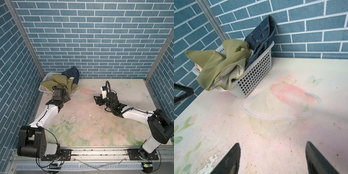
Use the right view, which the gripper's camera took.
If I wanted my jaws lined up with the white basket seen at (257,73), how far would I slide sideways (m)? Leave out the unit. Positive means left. 0.048
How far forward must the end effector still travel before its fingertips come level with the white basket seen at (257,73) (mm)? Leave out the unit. 310
